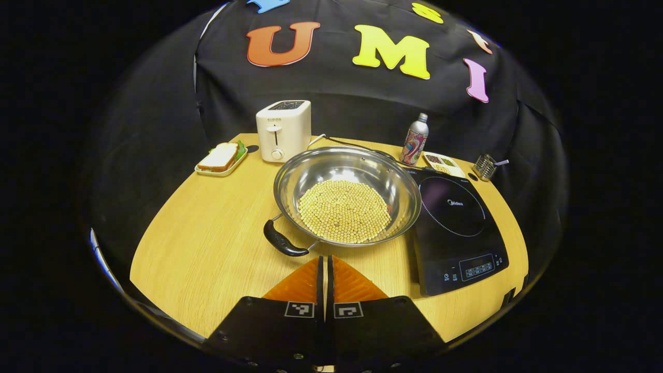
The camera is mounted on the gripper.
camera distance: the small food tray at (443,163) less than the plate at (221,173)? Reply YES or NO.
NO.

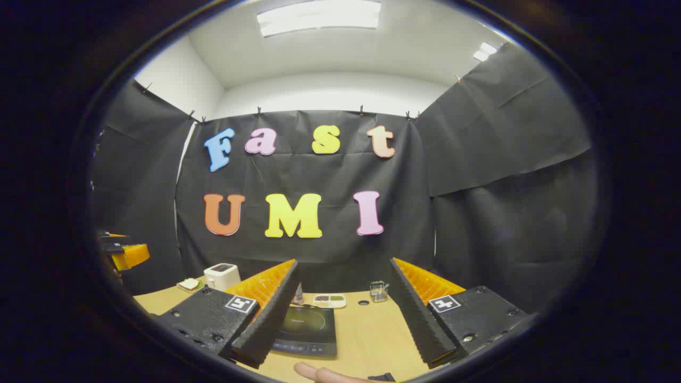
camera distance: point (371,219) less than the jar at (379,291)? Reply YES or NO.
NO.

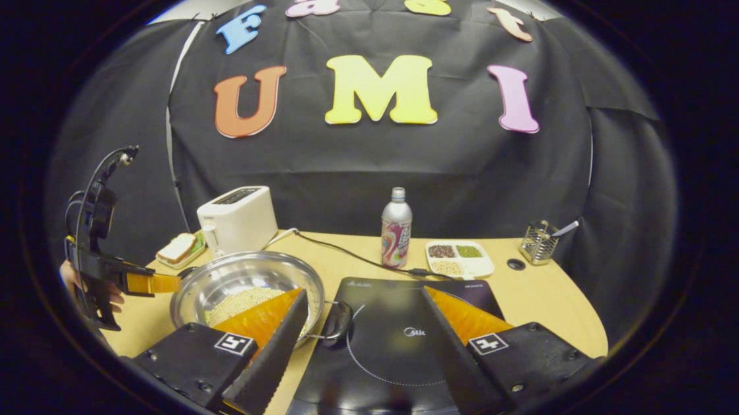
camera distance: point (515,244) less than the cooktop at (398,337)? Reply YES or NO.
NO.

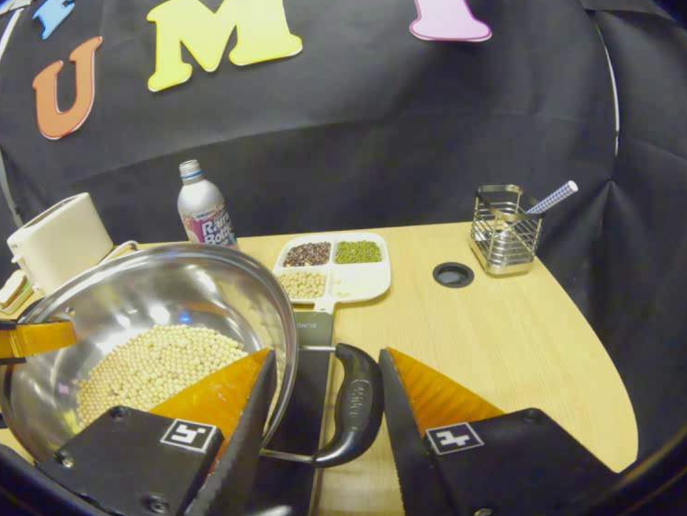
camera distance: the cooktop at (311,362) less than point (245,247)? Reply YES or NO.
YES.

